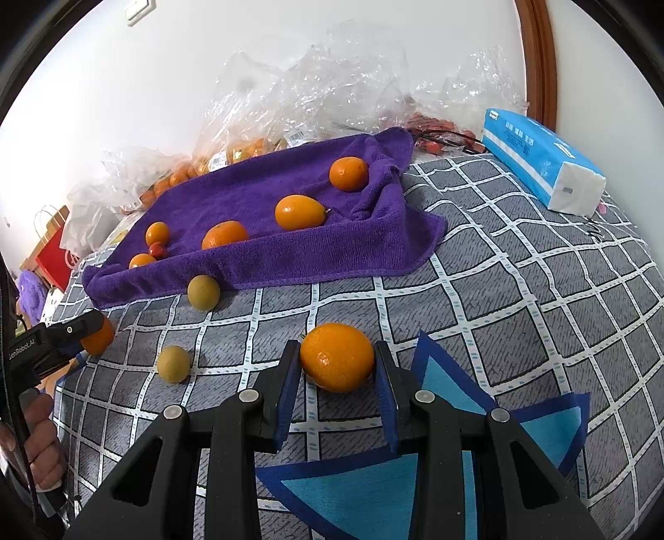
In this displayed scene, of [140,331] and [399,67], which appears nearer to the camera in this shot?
[140,331]

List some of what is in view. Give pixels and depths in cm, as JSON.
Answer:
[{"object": "oval orange", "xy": [337, 362], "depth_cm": 10.0}]

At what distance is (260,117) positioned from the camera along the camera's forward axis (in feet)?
1.193

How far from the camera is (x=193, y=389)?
13.2 cm

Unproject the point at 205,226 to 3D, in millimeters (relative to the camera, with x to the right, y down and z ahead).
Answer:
(-153, -66, 265)

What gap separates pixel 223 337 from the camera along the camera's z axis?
0.157m

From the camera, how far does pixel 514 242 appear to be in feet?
0.508

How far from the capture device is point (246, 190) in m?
0.308

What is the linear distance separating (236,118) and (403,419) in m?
0.490

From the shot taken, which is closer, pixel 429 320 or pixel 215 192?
pixel 429 320

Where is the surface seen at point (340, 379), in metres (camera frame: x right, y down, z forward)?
(0.002, 0.039, 0.099)

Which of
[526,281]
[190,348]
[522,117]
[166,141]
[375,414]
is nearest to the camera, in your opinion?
[375,414]

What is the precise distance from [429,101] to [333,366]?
42.8 centimetres

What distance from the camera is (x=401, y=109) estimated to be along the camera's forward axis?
0.289m

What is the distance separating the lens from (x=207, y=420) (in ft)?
0.215

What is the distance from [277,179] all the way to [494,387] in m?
0.317

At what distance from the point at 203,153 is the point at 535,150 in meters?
0.529

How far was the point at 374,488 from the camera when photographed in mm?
80
